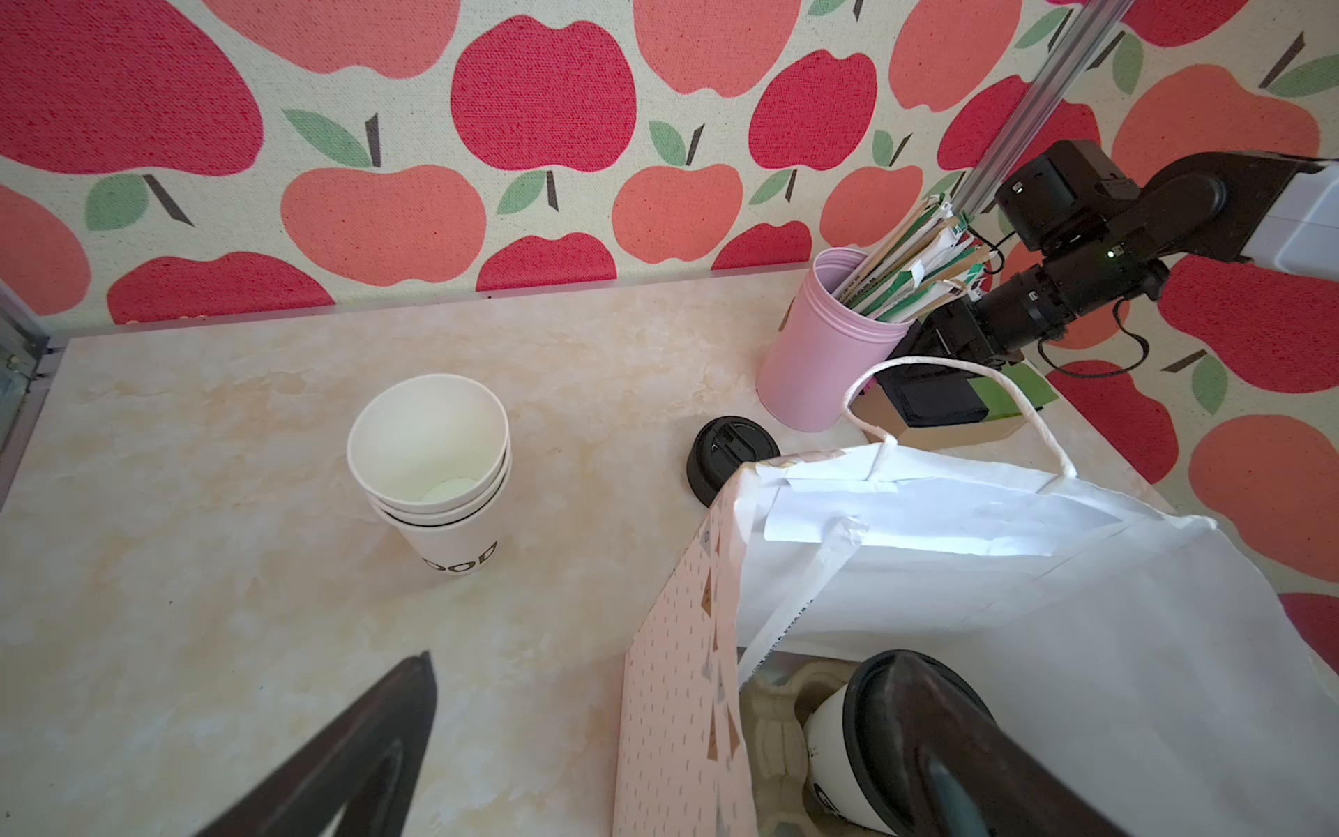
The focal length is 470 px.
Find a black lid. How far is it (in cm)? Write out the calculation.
Pixel: (732, 443)
Endpoints: (687, 479), (760, 426)
Apparent span = √((760 − 687)² + (479 − 426)²) = 90 px
Actual span ≈ 8.7 cm
Distance = focal length × actual span / apparent span = 470 × 8.7 / 90 = 45.4 cm
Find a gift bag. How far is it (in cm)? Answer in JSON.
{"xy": [1118, 635], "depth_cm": 22.2}
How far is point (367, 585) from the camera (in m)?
0.36
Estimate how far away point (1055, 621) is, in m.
0.25
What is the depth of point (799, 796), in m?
0.30
